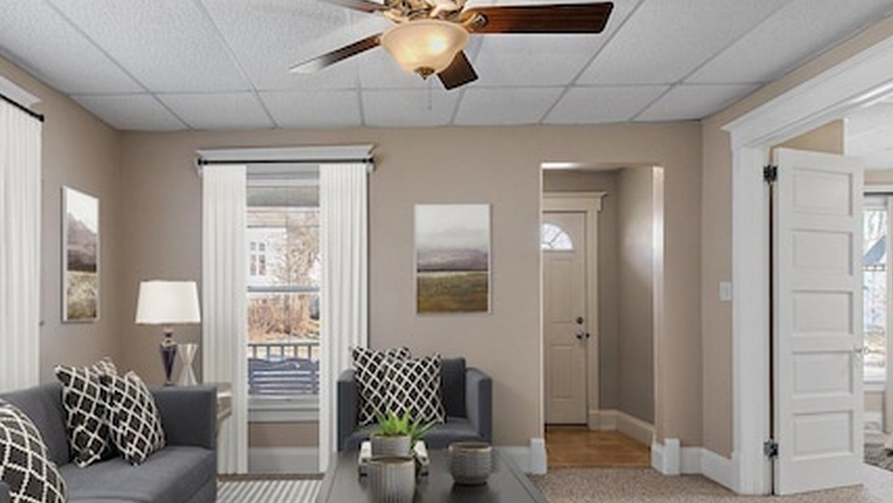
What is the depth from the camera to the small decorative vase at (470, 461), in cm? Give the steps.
Edge pixels: (448, 463), (493, 463)
Physical size across the view: about 18.8 cm
Apparent size = 493 - 448 = 45 px
Focal length: about 690 px
Depth = focal length * physical size / apparent size = 690 * 18.8 / 45 = 288.3 cm
